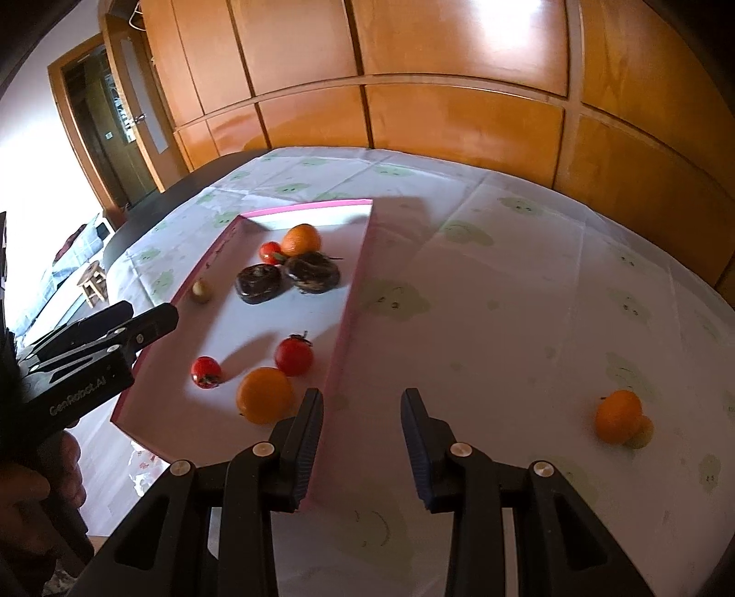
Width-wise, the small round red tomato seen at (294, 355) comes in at 3 cm.
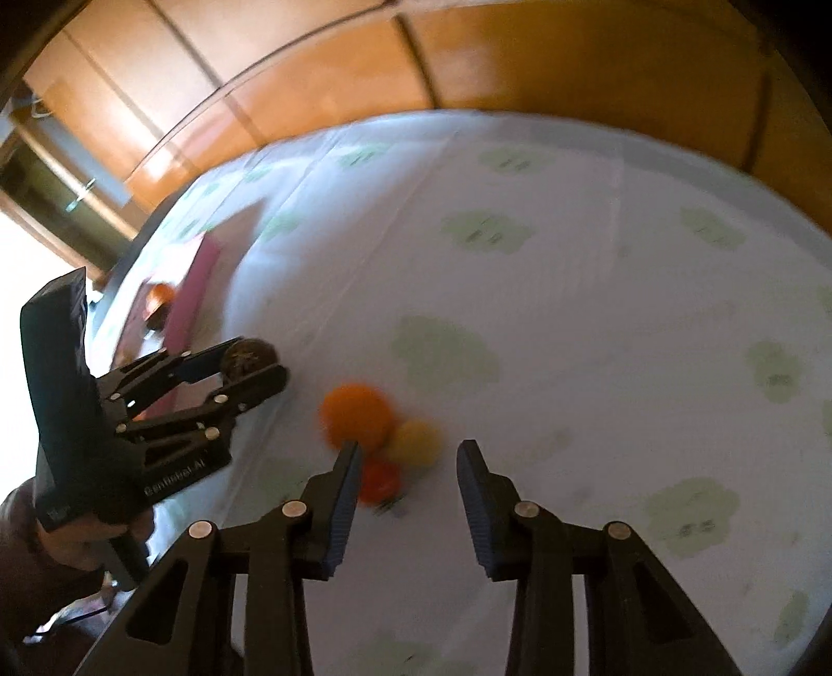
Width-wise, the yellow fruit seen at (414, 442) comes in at 3 cm.
